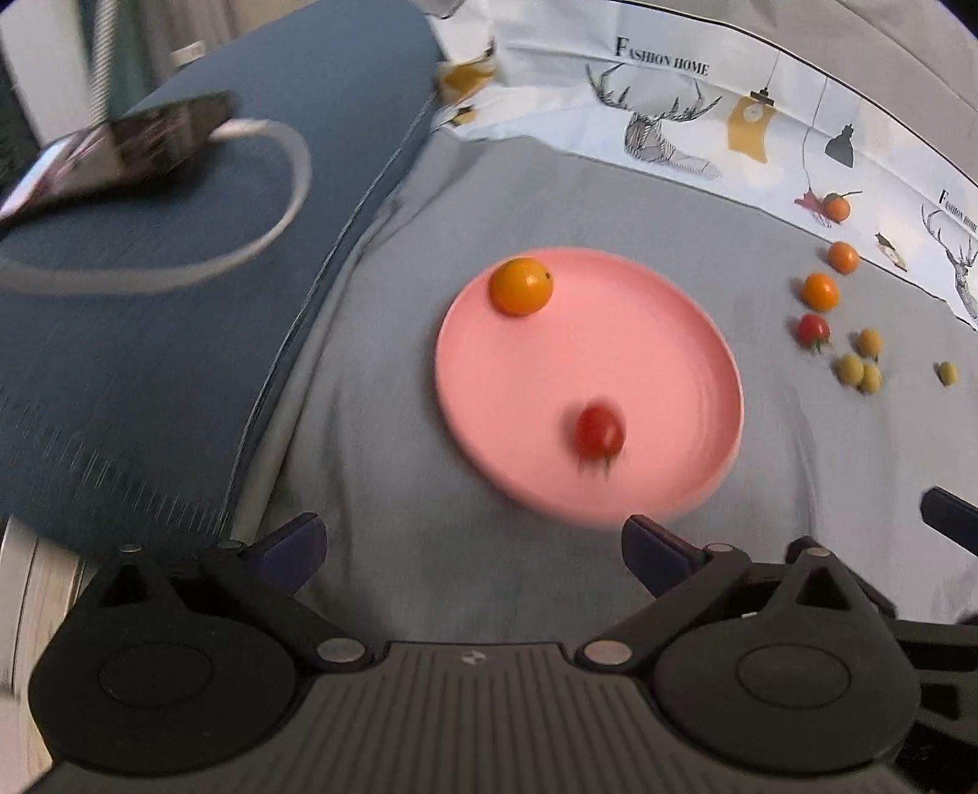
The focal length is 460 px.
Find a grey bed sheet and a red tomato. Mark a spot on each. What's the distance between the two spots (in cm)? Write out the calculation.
Grey bed sheet: pixel (551, 202), depth ≈ 37.5 cm
Red tomato: pixel (601, 432), depth ≈ 24.1 cm
Gap across the image ≈ 19.8 cm
Depth gap = 37.5 - 24.1 = 13.4 cm
Distance = √(gap across the image² + depth gap²) = √(19.8² + 13.4²) = 23.9 cm
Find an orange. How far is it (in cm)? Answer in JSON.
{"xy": [520, 286], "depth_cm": 28.4}
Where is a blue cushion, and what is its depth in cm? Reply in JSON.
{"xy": [184, 318], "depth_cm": 15.9}
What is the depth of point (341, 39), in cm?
27.4
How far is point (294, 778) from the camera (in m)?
0.034
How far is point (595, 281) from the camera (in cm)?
31.4
